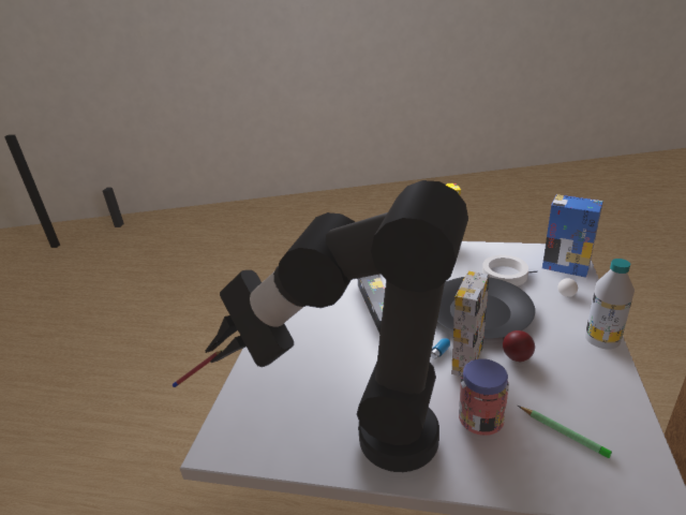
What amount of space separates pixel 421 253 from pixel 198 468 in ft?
1.680

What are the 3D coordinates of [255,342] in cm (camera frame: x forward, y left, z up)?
(78.5, 13.4, -13.1)

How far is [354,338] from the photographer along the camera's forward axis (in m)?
1.038

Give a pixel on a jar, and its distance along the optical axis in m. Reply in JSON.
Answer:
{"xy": [483, 396], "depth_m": 0.767}

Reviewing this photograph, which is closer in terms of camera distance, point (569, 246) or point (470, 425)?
point (470, 425)

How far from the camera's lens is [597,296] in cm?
92.8

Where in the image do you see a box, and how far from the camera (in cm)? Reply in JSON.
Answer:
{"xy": [571, 234], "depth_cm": 112.8}

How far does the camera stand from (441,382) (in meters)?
0.917

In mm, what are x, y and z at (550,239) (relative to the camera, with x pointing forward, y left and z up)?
(1158, -470, 40)

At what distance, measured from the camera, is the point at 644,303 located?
2.362m

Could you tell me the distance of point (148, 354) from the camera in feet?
7.560

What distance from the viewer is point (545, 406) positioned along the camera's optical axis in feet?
2.802

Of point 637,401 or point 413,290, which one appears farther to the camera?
point 637,401

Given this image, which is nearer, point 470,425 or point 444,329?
point 470,425

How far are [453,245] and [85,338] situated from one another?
7.719 ft

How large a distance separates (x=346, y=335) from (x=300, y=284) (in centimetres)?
37.6

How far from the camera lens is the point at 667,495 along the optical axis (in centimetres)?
70.6

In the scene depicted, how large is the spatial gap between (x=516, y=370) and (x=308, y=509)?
99.2 centimetres

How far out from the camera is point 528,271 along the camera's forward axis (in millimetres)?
1191
